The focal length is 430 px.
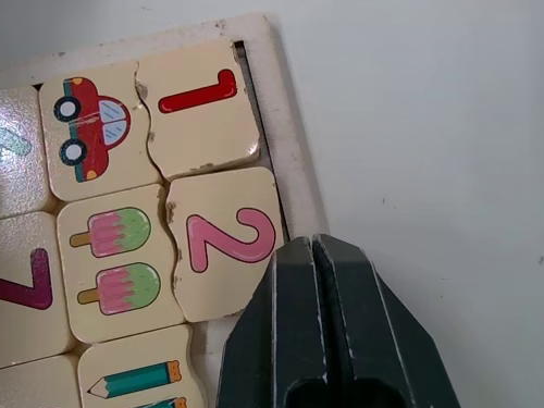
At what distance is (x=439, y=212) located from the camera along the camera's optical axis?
11.3 centimetres

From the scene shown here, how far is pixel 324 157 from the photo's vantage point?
0.381 feet

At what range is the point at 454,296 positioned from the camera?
0.108 m

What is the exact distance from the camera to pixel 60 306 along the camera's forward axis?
102 millimetres

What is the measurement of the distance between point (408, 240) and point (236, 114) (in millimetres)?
56

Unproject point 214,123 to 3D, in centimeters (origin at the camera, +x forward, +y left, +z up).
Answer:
(11.2, 1.5, 2.1)

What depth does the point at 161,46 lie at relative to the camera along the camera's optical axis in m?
0.122

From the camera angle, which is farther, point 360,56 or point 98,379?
point 360,56

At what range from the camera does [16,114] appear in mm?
114

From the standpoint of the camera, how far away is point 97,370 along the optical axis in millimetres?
99

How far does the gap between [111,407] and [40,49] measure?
0.099m

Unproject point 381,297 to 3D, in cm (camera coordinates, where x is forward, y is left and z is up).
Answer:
(7.3, -1.9, -1.6)

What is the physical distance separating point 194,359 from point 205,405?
0.035 ft

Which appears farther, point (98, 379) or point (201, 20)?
point (201, 20)

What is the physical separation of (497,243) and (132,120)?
0.101 m

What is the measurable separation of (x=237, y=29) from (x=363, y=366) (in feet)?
0.325

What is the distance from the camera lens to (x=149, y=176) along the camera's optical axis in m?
0.110

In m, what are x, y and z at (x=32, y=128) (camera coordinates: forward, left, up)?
(0.113, 0.063, 0.020)

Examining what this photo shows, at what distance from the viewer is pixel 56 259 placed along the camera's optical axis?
0.344 feet

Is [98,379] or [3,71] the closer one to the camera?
[98,379]

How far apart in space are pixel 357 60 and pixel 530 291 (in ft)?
0.254
